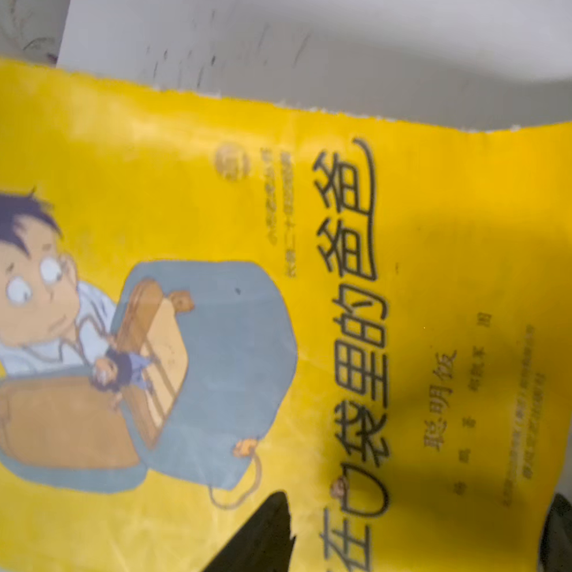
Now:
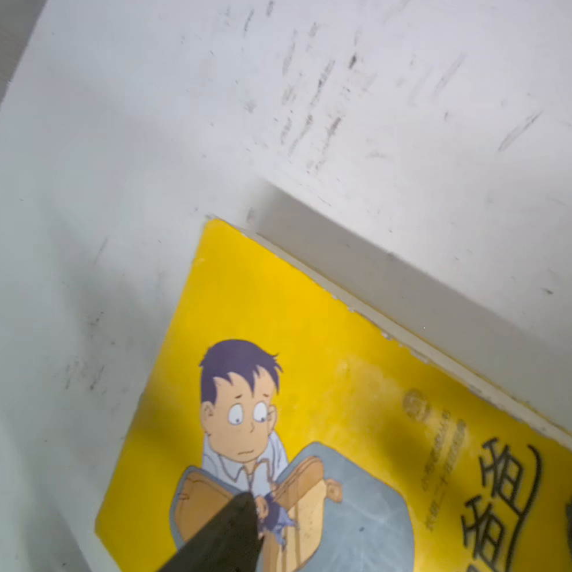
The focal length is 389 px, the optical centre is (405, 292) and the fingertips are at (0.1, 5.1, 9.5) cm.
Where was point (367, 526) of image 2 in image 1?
[230, 312]
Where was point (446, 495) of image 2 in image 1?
[297, 236]
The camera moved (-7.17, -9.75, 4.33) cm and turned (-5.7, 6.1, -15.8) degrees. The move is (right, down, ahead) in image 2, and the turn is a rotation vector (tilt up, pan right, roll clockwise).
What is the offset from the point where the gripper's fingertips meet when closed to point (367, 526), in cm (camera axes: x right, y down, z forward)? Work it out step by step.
Same point in image 1: (230, 312)
Lens distortion: small
With the camera's turn undone = (230, 312) rotated by (5.7, -6.1, 15.8) degrees = (183, 216)
Parallax in y = 216 - 526 = -310 px
Pixels from centre = 216 - 292 = -76 px
Depth = (focal length * move down - pixels from centre * move ahead) / parallax = (389 * (-9.75) - (-76) * 4.33) / (-310) = (-3792.75 - (-329.08)) / (-310) = -3463.67 / (-310) = 11.2 cm
Right of the camera ~ -1.1 cm
Down from the camera ~ 6.3 cm
Offset = (right, down, depth) - fingertips = (-1.1, 6.3, 11.2) - (0.1, 5.1, 9.5) = (-1.2, 1.2, 1.7) cm
Between the fingers? no
